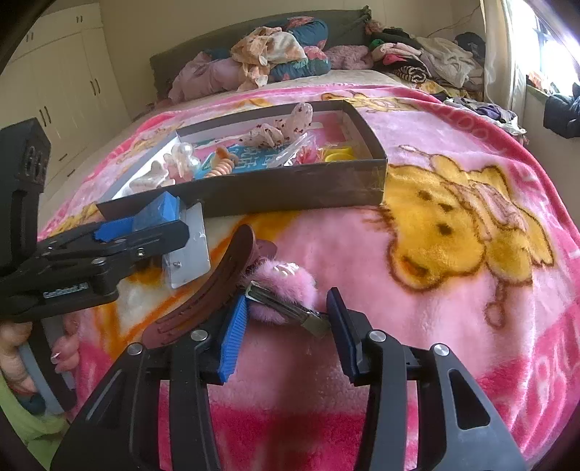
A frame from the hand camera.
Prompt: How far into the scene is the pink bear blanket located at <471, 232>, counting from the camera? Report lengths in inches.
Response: Close to 5.2 inches.

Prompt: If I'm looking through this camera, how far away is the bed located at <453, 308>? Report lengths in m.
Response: I'd estimate 0.100 metres.

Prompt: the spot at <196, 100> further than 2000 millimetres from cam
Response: no

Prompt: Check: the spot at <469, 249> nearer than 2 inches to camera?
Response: no

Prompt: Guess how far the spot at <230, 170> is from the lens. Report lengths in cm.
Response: It's about 22.6 centimetres away.

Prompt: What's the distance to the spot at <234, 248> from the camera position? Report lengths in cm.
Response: Maybe 13.1 centimetres.

